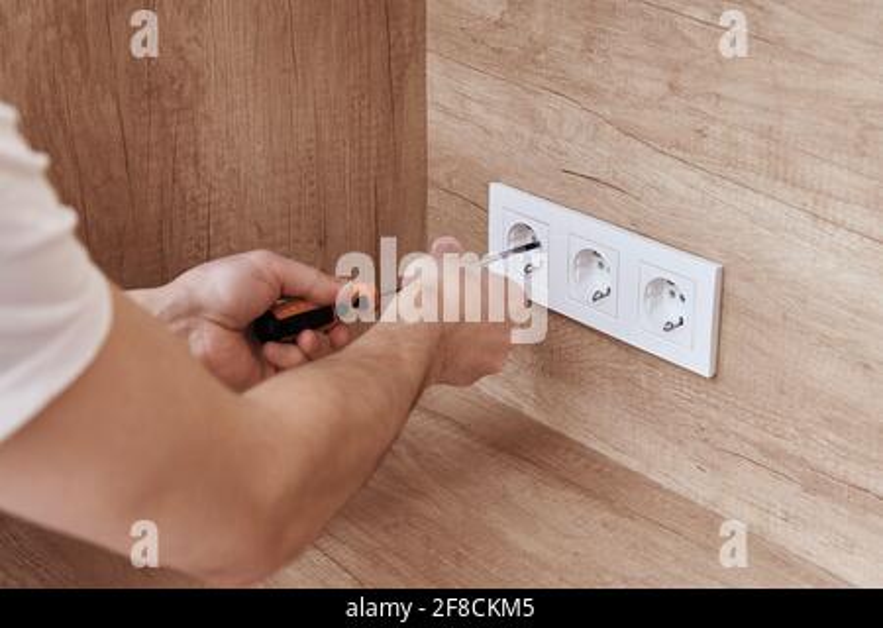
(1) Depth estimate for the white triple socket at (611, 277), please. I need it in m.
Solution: 1.722 m.
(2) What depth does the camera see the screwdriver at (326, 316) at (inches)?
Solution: 66.9 in.
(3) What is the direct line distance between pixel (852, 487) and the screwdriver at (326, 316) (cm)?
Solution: 40.3 cm.
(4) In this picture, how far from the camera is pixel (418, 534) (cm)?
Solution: 166.9 cm.
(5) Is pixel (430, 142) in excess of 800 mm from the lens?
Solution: Yes.
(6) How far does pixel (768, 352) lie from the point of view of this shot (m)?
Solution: 1.620 m.
